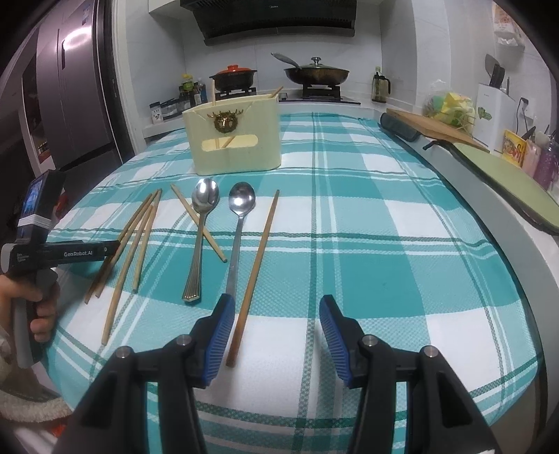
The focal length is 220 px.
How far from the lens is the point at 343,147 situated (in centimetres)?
41.9

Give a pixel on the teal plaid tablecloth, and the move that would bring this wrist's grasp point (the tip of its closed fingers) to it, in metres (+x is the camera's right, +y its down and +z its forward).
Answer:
(349, 217), offset (0.084, -0.065, 0.109)

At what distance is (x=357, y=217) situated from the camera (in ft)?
0.773

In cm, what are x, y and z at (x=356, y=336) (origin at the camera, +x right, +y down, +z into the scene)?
(3.1, 3.7, 7.3)

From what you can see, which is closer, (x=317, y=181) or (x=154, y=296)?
(x=154, y=296)

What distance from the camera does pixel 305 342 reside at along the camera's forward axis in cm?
13.7

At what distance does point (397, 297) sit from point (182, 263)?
20.3cm

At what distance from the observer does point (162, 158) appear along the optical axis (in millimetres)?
488

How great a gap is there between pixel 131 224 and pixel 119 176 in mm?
315

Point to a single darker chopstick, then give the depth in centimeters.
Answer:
[254,272], 18.4 centimeters

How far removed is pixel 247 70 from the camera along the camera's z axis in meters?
0.792

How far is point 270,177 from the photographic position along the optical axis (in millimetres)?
324

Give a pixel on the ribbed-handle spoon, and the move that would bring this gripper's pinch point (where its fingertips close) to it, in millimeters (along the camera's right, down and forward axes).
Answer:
(201, 227), offset (-87, -53, 107)

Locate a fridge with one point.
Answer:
(70, 104)

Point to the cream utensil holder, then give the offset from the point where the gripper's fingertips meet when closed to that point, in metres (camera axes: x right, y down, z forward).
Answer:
(237, 139), offset (-0.063, -0.201, 0.185)

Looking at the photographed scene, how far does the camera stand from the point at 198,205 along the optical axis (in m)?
0.266

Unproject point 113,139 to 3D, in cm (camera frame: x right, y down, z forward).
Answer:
(-80.4, -50.4, 74.3)

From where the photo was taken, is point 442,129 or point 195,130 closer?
point 195,130

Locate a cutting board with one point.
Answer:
(436, 127)

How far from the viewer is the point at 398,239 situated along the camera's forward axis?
0.204 metres

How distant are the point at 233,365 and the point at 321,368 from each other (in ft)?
0.191

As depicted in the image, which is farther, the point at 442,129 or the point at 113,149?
the point at 113,149

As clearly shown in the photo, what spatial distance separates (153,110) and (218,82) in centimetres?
34.6
